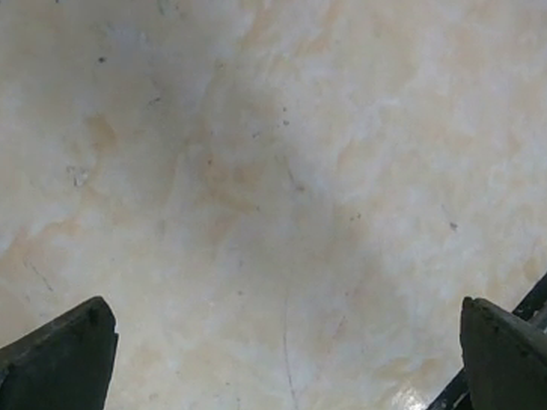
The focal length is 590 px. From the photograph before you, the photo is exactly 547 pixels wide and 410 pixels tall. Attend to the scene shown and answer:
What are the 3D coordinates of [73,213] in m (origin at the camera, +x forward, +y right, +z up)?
(0.312, -0.105, -0.005)

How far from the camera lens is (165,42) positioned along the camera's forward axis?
0.329m

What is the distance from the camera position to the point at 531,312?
1.431 feet

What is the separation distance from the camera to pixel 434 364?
40.2 cm

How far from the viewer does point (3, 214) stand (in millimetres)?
299

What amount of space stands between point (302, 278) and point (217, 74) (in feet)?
0.429

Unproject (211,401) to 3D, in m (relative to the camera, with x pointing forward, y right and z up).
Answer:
(0.342, -0.036, -0.116)

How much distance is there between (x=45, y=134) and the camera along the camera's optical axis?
307 millimetres

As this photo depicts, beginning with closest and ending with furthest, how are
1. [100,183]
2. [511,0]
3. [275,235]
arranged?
[100,183] < [275,235] < [511,0]

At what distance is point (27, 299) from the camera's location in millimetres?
304

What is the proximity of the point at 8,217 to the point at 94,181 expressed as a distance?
1.82 inches

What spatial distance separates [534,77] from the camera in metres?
0.430

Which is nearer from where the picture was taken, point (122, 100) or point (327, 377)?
point (122, 100)

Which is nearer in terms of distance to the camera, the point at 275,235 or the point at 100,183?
the point at 100,183

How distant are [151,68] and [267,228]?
112 mm

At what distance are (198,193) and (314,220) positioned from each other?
75 millimetres

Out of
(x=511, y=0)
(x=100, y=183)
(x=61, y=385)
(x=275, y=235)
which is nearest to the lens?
(x=61, y=385)

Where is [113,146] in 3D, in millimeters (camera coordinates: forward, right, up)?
(319, -85, 31)

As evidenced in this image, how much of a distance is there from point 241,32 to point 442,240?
19.1cm

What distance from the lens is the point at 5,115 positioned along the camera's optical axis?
0.982 ft

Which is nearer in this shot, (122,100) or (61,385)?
(61,385)

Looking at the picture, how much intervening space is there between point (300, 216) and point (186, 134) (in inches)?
3.33

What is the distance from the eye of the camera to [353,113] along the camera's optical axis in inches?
14.71
